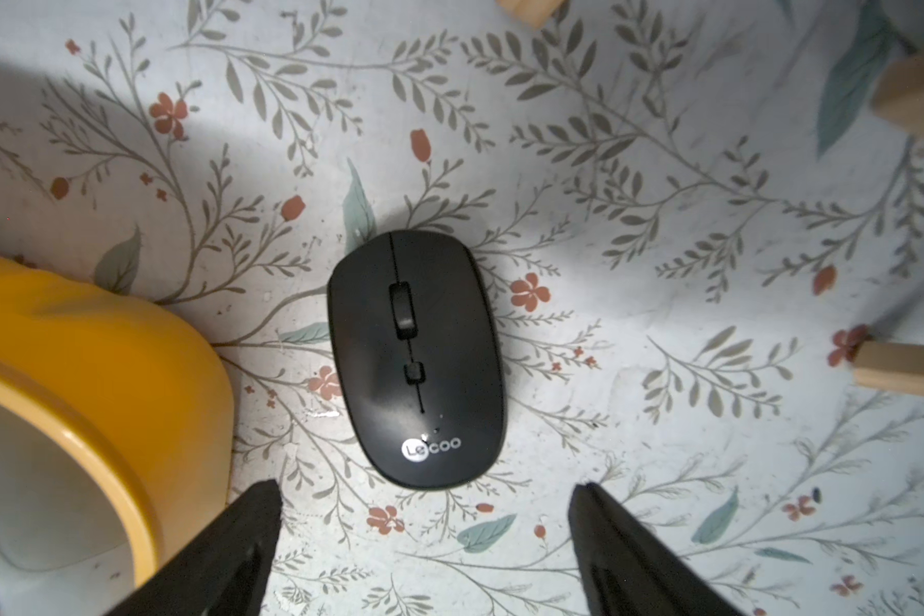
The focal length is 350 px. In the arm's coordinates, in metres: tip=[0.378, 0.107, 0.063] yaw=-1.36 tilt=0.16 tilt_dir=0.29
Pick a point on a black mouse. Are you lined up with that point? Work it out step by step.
Black mouse: pixel (415, 358)
Going straight down, the gripper lands at: (432, 422)
Gap right in the picture ≈ -0.007 m
Gap up in the picture ≈ 0.021 m
Picture right, in the arm's axes = (cos(yaw), sin(yaw)) = (cos(-1.36), sin(-1.36)) = (0.209, -0.978)
Picture up, in the arm's axes = (-sin(yaw), cos(yaw)) = (0.978, 0.209)
Move = gap right * picture right + gap up * picture up = -0.007 * (0.209, -0.978) + 0.021 * (0.978, 0.209) = (0.019, 0.011) m
Target = tip + move = (0.378, 0.107) + (0.019, 0.011) = (0.397, 0.118) m
Distance to move = sqrt(0.019^2 + 0.011^2) = 0.022 m
Lined up (within 0.02 m)? 0.022 >= 0.02, so no
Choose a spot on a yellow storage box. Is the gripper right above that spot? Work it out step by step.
Yellow storage box: pixel (126, 370)
Going straight down, the gripper lands at: (432, 422)
Gap right in the picture ≈ -0.094 m
Gap up in the picture ≈ 0.026 m
Picture right, in the arm's axes = (cos(yaw), sin(yaw)) = (cos(-1.36), sin(-1.36)) = (0.209, -0.978)
Picture up, in the arm's axes = (-sin(yaw), cos(yaw)) = (0.978, 0.209)
Move = gap right * picture right + gap up * picture up = -0.094 * (0.209, -0.978) + 0.026 * (0.978, 0.209) = (0.006, 0.097) m
Target = tip + move = (0.378, 0.107) + (0.006, 0.097) = (0.384, 0.204) m
Distance to move = sqrt(0.006^2 + 0.097^2) = 0.097 m
Lined up (within 0.02 m)? 0.097 >= 0.02, so no
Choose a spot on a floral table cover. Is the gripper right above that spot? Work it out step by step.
Floral table cover: pixel (671, 256)
Going straight down, the gripper lands at: (432, 422)
Gap right in the picture ≈ 0.090 m
Gap up in the picture ≈ 0.053 m
Picture right, in the arm's axes = (cos(yaw), sin(yaw)) = (cos(-1.36), sin(-1.36)) = (0.209, -0.978)
Picture up, in the arm's axes = (-sin(yaw), cos(yaw)) = (0.978, 0.209)
Move = gap right * picture right + gap up * picture up = 0.090 * (0.209, -0.978) + 0.053 * (0.978, 0.209) = (0.071, -0.077) m
Target = tip + move = (0.378, 0.107) + (0.071, -0.077) = (0.449, 0.030) m
Distance to move = sqrt(0.071^2 + (-0.077)^2) = 0.105 m
Lined up (within 0.02 m)? 0.105 >= 0.02, so no
